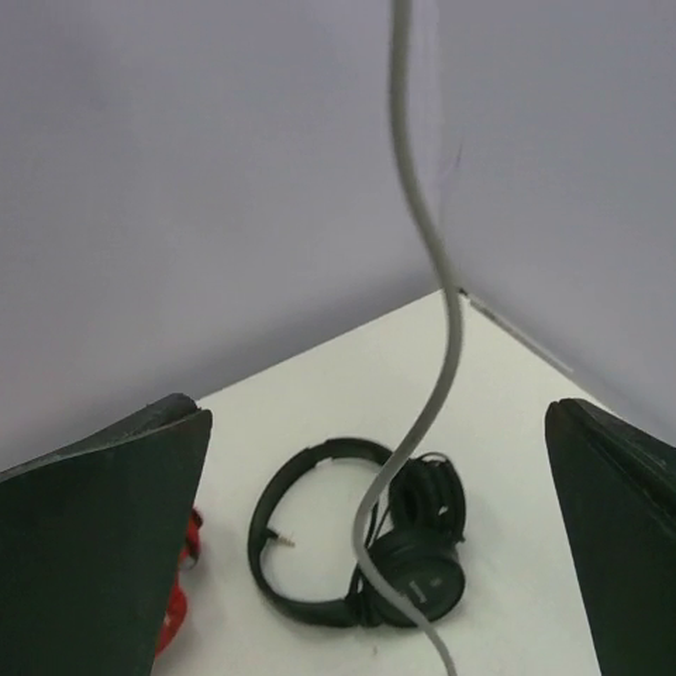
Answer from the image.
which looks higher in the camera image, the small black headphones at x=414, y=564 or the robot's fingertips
the robot's fingertips
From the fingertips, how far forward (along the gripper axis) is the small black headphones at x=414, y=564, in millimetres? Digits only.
60
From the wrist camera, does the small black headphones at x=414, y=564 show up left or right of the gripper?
right
